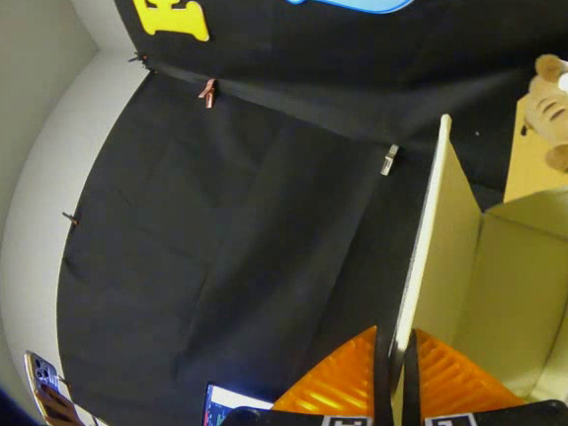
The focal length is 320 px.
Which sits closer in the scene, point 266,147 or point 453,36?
point 453,36

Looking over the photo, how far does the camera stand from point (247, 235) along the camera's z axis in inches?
43.97

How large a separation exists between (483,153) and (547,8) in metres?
0.58

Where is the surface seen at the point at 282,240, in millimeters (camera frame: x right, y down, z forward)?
(-9, 104, 1079)

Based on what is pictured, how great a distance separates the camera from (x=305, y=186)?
1.09 metres

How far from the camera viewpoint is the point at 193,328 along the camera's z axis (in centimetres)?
110.7

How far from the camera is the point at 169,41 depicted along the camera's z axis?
102.1cm

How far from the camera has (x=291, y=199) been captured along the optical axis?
3.588 feet

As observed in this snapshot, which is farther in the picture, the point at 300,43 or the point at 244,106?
the point at 244,106

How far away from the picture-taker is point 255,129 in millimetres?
1190

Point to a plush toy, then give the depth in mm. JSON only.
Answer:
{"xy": [564, 115], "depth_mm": 321}

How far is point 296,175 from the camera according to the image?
3.620 feet

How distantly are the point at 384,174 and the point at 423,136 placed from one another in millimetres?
188

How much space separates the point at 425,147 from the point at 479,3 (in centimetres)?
59.1

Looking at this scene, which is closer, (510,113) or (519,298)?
(519,298)

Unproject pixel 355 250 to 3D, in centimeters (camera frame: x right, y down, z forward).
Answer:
(21.9, 13.6, 99.8)

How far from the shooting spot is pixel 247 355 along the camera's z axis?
1.04 metres

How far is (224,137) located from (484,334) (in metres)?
1.16
